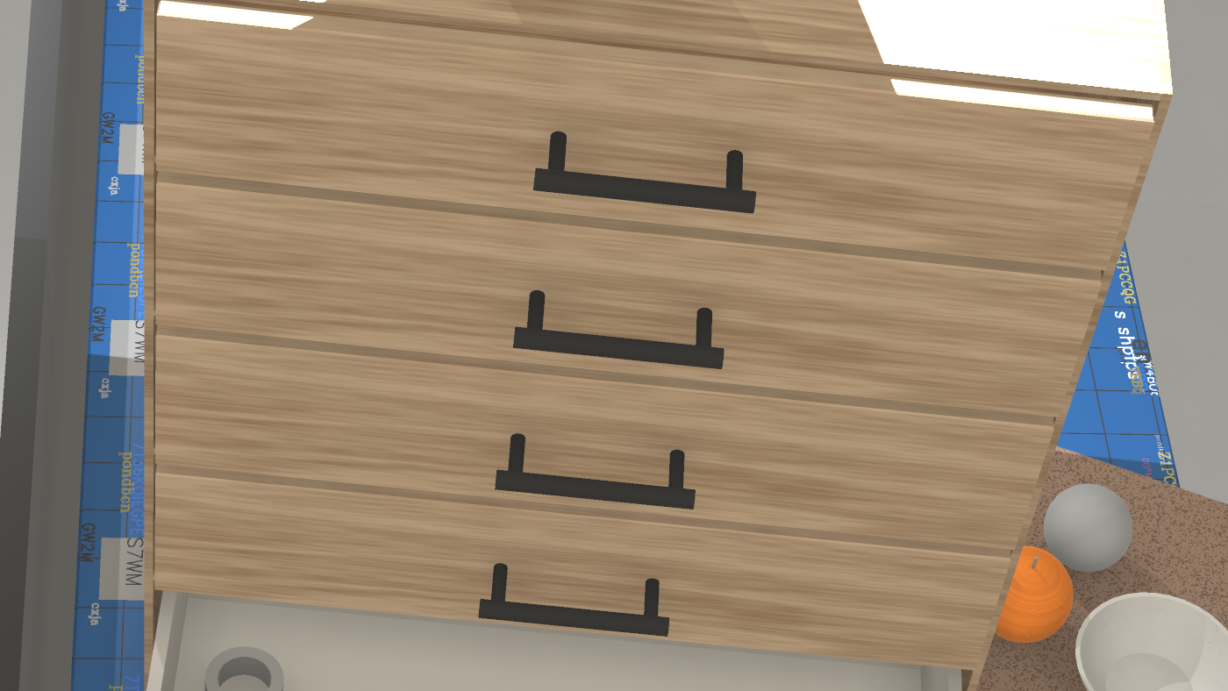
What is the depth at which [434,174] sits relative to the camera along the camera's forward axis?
1.626 meters

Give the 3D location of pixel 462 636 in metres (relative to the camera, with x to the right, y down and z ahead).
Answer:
(-0.093, 0.180, 2.039)

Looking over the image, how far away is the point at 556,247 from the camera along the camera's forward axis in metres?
1.663

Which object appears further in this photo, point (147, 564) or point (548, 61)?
point (147, 564)

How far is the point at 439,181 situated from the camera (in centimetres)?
163.0

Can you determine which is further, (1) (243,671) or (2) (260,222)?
(1) (243,671)

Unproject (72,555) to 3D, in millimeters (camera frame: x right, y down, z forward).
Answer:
(-419, 163, 2553)

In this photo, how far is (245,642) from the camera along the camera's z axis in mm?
2019

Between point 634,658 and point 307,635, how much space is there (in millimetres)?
202

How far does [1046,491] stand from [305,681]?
1.686 feet

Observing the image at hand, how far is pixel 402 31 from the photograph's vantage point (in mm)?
1562

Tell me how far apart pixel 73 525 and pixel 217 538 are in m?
0.729

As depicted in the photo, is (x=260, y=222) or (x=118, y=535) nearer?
(x=260, y=222)

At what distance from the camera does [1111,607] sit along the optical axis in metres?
2.079

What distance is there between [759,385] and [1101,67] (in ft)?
0.875

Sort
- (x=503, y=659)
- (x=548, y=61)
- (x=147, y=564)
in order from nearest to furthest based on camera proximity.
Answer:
(x=548, y=61), (x=147, y=564), (x=503, y=659)

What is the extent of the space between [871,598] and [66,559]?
0.790 meters

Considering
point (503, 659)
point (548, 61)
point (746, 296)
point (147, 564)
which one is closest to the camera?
point (548, 61)

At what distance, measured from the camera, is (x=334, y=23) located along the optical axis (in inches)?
61.46

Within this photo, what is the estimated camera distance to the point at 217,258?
1680mm

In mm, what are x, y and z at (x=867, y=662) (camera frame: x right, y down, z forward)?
(158, 198, 2056)

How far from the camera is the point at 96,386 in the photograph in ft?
7.051

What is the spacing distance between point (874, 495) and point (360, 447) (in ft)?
0.923
